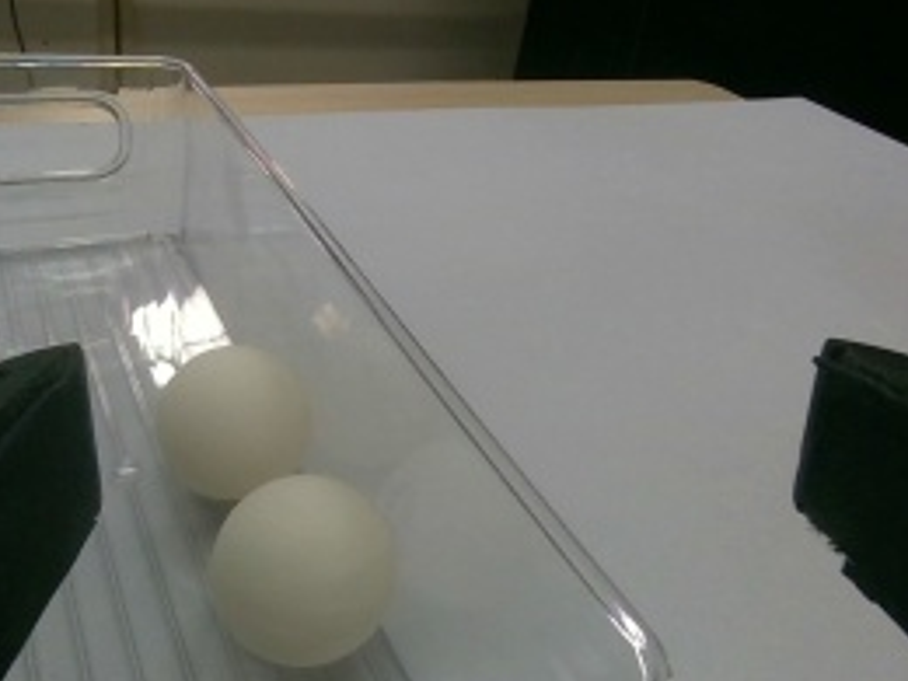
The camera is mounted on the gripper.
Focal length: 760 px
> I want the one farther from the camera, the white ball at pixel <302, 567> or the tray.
The tray.
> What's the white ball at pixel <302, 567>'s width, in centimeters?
3.9 cm.
